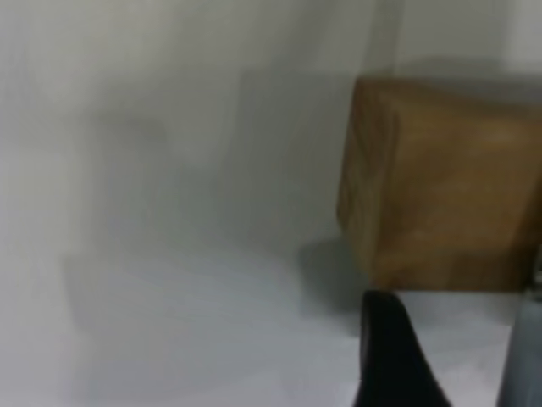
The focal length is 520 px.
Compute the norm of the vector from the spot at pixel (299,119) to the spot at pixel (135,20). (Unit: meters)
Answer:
The actual distance between the spot at pixel (299,119) and the spot at pixel (135,20) is close to 0.04 m.
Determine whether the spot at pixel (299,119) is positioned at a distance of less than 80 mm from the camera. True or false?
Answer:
false
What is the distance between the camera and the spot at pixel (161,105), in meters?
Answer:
The depth of the spot at pixel (161,105) is 0.13 m.
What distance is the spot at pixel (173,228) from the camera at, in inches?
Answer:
Seen from the camera, the spot at pixel (173,228) lies at a depth of 5 in.
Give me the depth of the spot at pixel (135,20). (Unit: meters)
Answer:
The spot at pixel (135,20) is at a depth of 0.12 m.
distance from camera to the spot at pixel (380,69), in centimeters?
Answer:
The spot at pixel (380,69) has a depth from the camera of 13 cm.
